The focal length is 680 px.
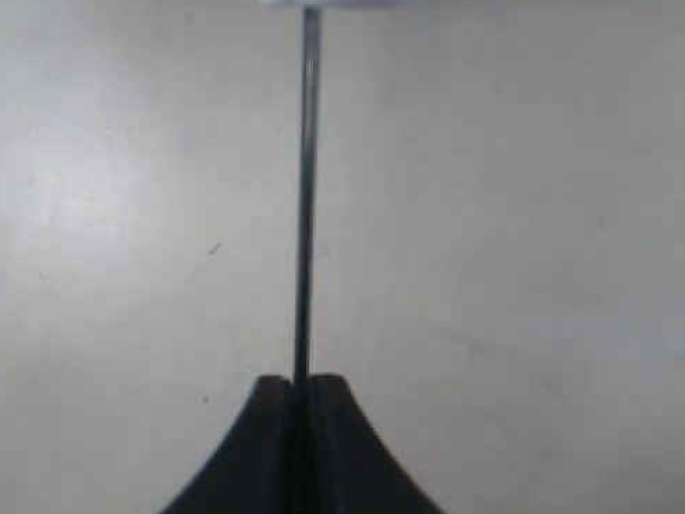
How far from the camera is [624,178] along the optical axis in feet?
0.60

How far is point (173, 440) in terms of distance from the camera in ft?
0.73

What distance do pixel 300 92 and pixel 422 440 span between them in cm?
11.5

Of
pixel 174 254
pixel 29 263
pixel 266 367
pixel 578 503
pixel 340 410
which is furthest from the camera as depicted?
pixel 29 263

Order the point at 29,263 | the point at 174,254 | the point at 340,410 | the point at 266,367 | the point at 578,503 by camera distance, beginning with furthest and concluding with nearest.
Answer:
the point at 29,263 > the point at 174,254 > the point at 266,367 > the point at 578,503 > the point at 340,410

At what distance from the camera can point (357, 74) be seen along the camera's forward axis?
0.22m

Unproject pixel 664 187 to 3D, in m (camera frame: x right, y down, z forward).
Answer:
(0.081, -0.018, 0.179)

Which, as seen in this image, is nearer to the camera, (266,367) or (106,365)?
(266,367)

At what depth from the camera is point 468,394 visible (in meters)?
0.19

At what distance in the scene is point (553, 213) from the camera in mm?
188

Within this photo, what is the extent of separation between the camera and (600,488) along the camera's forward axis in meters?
0.17

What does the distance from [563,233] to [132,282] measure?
0.468 ft

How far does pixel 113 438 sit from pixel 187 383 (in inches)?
1.34

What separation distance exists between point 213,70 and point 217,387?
4.33 inches

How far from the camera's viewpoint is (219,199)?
0.754ft

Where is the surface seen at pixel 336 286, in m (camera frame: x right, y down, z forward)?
(-0.002, 0.009, 0.209)

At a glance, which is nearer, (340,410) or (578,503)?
(340,410)

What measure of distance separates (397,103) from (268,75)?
0.159 feet

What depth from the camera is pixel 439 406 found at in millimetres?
191

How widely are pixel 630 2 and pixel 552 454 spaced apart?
0.12 m

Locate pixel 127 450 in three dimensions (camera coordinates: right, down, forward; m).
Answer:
(-0.072, 0.065, 0.228)

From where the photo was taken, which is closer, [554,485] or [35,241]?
[554,485]

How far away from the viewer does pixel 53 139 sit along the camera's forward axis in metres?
0.26
